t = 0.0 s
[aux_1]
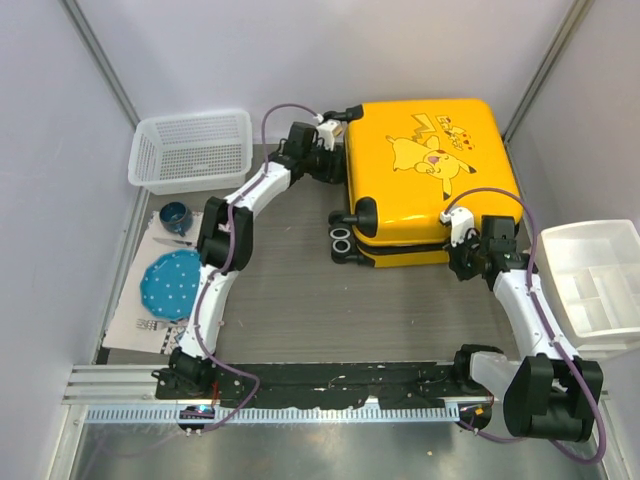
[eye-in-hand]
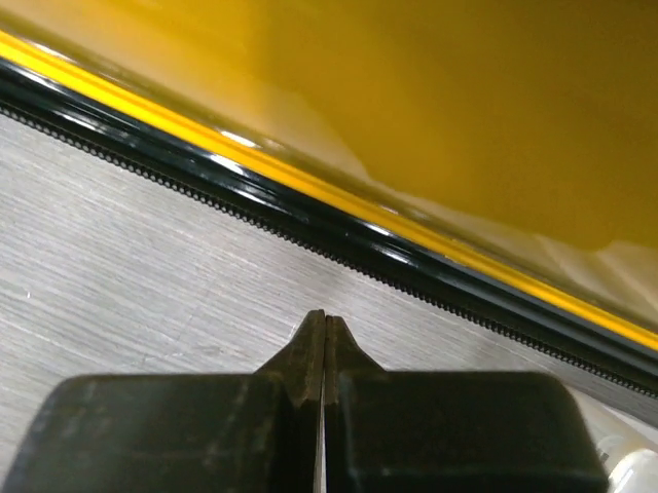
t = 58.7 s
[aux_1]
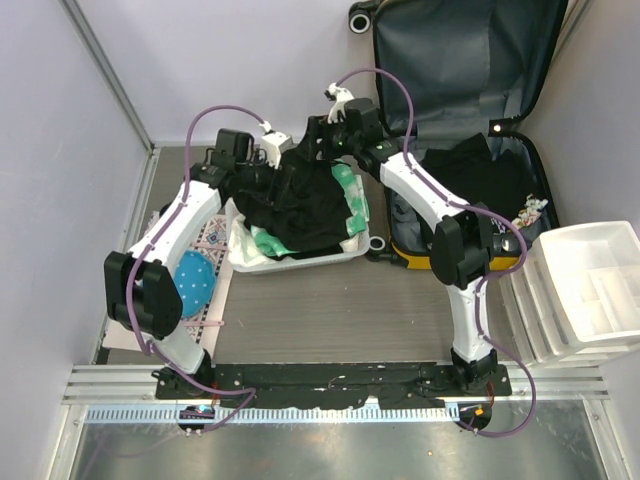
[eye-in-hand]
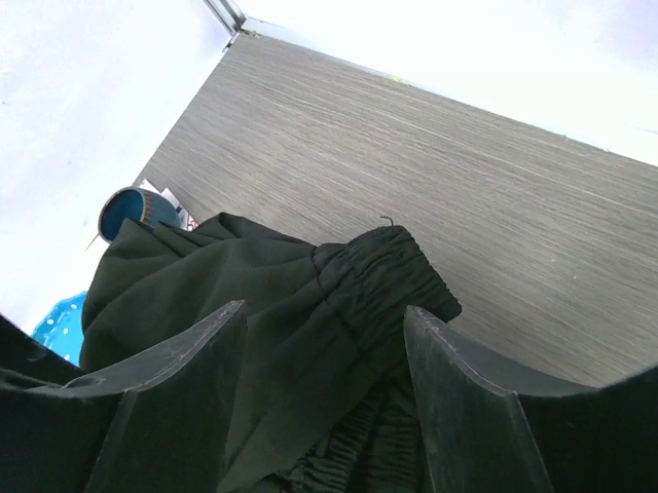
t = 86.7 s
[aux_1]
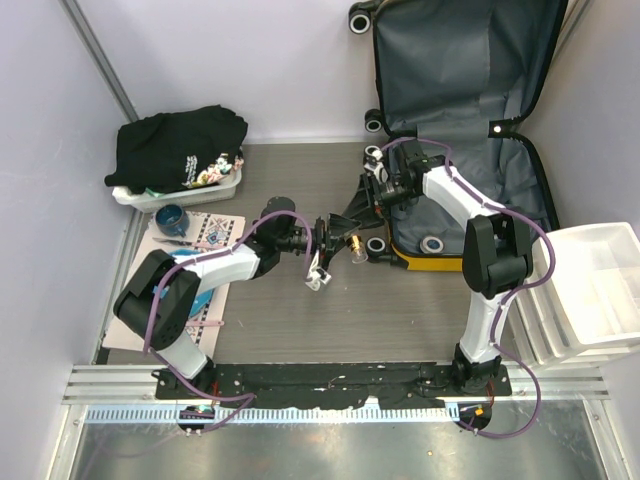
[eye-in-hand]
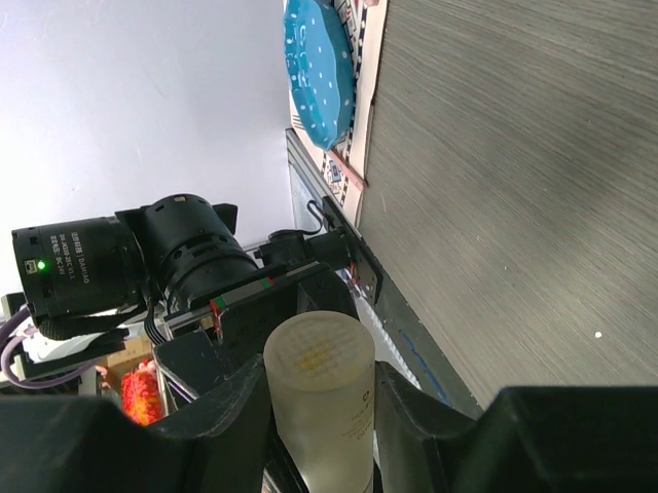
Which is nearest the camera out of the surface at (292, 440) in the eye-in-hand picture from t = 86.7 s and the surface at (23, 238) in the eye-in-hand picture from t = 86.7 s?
Between the surface at (292, 440) in the eye-in-hand picture from t = 86.7 s and the surface at (23, 238) in the eye-in-hand picture from t = 86.7 s, the one that comes first in depth is the surface at (292, 440) in the eye-in-hand picture from t = 86.7 s.
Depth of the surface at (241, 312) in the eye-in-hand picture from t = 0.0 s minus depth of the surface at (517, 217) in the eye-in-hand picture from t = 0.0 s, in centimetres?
The surface at (241, 312) in the eye-in-hand picture from t = 0.0 s is more remote from the camera than the surface at (517, 217) in the eye-in-hand picture from t = 0.0 s by 6.6 centimeters.
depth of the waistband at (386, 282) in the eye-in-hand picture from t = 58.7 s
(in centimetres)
The depth of the waistband at (386, 282) in the eye-in-hand picture from t = 58.7 s is 16.6 centimeters.
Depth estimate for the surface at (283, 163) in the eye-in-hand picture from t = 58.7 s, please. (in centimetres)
The surface at (283, 163) in the eye-in-hand picture from t = 58.7 s is at a depth of 45.6 centimeters.
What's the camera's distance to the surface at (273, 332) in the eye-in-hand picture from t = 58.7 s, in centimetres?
Looking through the camera, the surface at (273, 332) in the eye-in-hand picture from t = 58.7 s is about 18.0 centimeters away.
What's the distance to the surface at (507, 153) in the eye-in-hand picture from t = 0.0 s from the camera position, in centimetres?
The surface at (507, 153) in the eye-in-hand picture from t = 0.0 s sits 15.4 centimeters from the camera.
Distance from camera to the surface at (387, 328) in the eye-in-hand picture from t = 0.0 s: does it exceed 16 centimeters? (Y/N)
Y
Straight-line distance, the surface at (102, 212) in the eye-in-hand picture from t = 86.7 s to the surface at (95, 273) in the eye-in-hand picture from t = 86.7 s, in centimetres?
The distance separating the surface at (102, 212) in the eye-in-hand picture from t = 86.7 s and the surface at (95, 273) in the eye-in-hand picture from t = 86.7 s is roughly 66.0 centimeters.
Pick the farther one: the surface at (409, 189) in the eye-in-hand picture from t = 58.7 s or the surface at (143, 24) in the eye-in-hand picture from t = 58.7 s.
Of the surface at (409, 189) in the eye-in-hand picture from t = 58.7 s and the surface at (143, 24) in the eye-in-hand picture from t = 58.7 s, the one with the larger depth is the surface at (143, 24) in the eye-in-hand picture from t = 58.7 s.
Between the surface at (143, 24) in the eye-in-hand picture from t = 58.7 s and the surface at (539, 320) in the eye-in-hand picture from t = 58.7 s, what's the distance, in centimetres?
The distance of the surface at (143, 24) in the eye-in-hand picture from t = 58.7 s from the surface at (539, 320) in the eye-in-hand picture from t = 58.7 s is about 60.7 centimeters.
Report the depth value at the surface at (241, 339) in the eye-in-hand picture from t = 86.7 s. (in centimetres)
The estimated depth of the surface at (241, 339) in the eye-in-hand picture from t = 86.7 s from the camera is 18.7 centimeters.
